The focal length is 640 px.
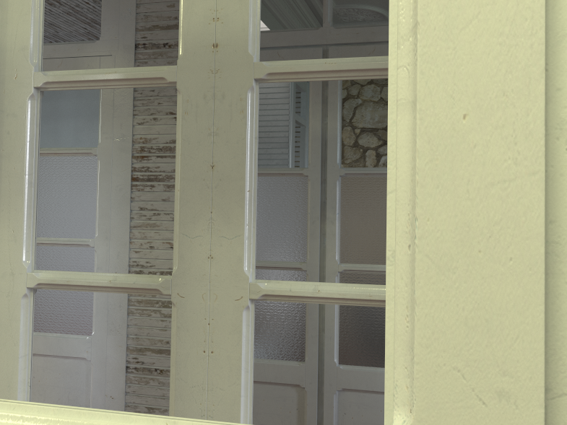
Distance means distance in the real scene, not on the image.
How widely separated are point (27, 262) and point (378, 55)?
180cm

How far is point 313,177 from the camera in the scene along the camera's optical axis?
2.78 m

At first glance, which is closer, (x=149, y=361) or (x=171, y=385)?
(x=171, y=385)

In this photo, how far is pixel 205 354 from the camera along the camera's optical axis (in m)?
1.28

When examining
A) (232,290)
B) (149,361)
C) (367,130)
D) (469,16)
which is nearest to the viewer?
(469,16)

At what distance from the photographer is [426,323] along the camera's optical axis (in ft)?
1.12

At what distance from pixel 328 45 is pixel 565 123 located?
2.54 metres

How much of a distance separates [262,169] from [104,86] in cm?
151

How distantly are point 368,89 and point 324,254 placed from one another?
735 millimetres

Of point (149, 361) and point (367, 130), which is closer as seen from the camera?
point (367, 130)

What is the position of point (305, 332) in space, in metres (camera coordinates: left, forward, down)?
(-0.10, 2.79, 0.52)

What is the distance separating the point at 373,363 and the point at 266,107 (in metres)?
1.20

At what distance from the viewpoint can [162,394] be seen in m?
2.95

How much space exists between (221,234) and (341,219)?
1.52 m

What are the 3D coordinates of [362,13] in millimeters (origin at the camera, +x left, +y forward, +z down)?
(-342, 2747, -865)

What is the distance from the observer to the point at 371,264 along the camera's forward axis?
2.72 metres

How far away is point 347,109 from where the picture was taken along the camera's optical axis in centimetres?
276

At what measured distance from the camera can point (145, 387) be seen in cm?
297

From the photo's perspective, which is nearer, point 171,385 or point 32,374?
point 171,385

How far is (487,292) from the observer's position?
0.33m

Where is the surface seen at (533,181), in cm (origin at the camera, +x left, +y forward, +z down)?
(-13, 33, -2)

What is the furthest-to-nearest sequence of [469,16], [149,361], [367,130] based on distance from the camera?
[149,361] → [367,130] → [469,16]

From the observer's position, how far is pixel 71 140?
3.09 meters
